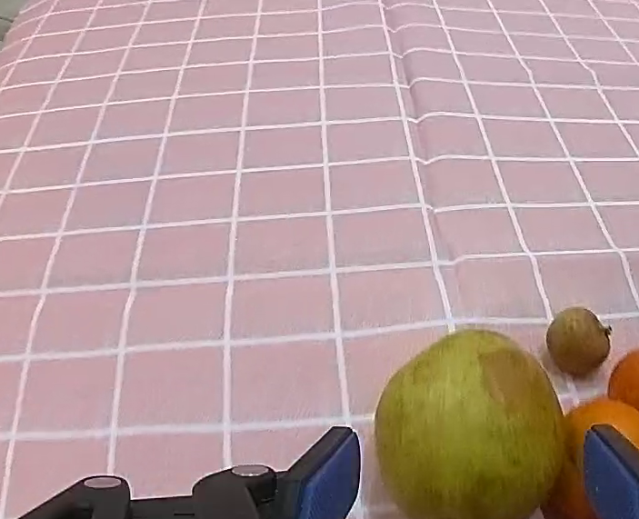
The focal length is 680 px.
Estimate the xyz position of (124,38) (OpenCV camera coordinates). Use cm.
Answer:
(-15.3, -16.3, 47.9)

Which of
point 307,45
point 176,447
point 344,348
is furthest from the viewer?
point 307,45

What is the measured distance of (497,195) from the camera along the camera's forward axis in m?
0.342

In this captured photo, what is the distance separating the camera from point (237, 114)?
15.74 inches

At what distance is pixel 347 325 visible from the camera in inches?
11.30

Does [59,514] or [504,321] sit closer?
[59,514]

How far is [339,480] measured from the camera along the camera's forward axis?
0.126 meters

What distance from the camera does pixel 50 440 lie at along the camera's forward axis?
9.99 inches

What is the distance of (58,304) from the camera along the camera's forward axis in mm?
302

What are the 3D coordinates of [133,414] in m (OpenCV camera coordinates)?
(-0.077, 0.060, 0.261)

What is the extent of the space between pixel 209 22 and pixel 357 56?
12.7 cm

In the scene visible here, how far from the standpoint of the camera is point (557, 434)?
0.641ft

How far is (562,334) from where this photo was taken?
0.844 ft

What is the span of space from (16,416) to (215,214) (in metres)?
0.140

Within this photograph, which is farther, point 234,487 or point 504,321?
point 504,321

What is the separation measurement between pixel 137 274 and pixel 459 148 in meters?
0.186

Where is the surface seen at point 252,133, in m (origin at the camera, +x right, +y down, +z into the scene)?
(-0.040, -0.072, 0.385)

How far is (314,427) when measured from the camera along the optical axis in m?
0.254

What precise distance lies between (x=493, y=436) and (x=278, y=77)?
0.304m

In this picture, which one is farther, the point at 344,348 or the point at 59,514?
the point at 344,348

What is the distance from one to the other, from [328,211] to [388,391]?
14.3 cm

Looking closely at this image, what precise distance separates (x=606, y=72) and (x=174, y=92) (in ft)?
0.967

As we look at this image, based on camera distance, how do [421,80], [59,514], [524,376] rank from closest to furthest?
1. [59,514]
2. [524,376]
3. [421,80]
